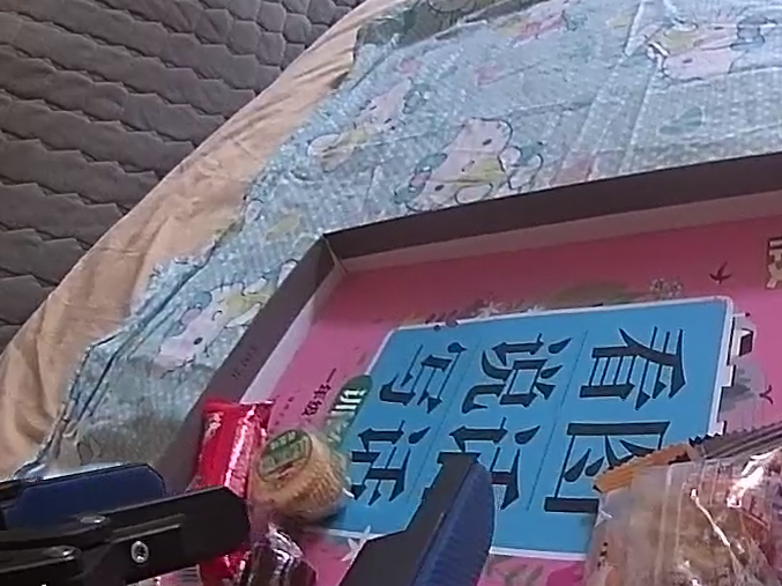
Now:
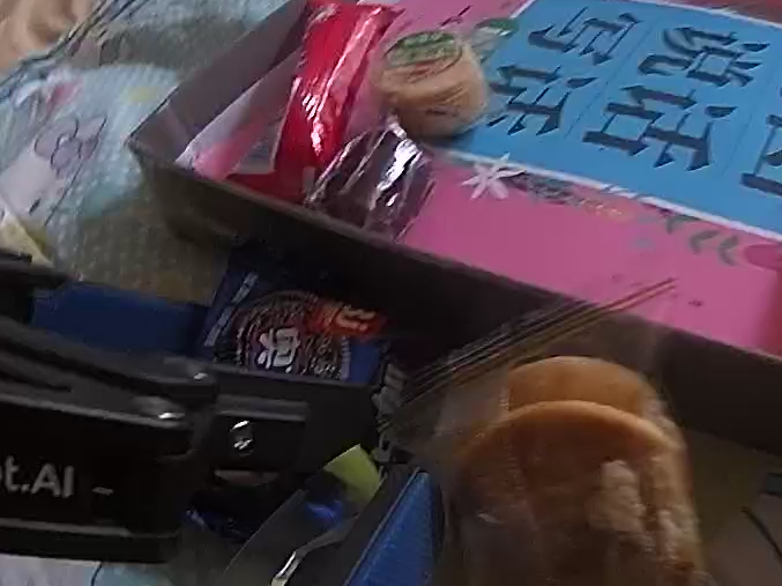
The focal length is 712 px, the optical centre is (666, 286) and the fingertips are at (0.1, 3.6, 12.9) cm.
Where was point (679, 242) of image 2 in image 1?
[497, 583]
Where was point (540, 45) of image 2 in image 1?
[388, 401]
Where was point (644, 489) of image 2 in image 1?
out of view
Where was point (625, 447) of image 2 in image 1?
out of view
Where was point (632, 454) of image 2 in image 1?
out of view
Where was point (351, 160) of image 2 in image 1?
[245, 576]
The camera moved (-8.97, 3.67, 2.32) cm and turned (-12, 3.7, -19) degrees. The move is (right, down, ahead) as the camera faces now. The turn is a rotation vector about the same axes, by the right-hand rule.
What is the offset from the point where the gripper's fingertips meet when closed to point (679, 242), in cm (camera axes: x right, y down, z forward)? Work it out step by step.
In image 1: (497, 583)
Lens distortion: too large to triangulate
Estimated depth: about 18.8 cm
Right of the camera = (x - centre x) * depth / focal length = (679 - 666) * 18.8 / 712 = 0.3 cm
Down from the camera = (y - centre y) * depth / focal length = (242 - 286) * 18.8 / 712 = -1.2 cm
From the fingertips = (right, down, depth) - fingertips = (0.3, -1.2, 18.8) - (0.1, 3.6, 12.9) = (0.2, -4.8, 5.9) cm
Between the fingers? no
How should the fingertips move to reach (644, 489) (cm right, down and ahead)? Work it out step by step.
In image 1: out of view, so can't triangulate
Estimated depth: about 11.5 cm
Right of the camera = (x - centre x) * depth / focal length = (644 - 666) * 11.5 / 712 = -0.4 cm
Down from the camera = (y - centre y) * depth / focal length = (489 - 286) * 11.5 / 712 = 3.3 cm
From the fingertips = (right, down, depth) - fingertips = (-0.4, 3.3, 11.5) - (0.1, 3.6, 12.9) = (-0.5, -0.3, -1.4) cm
Between the fingers? yes
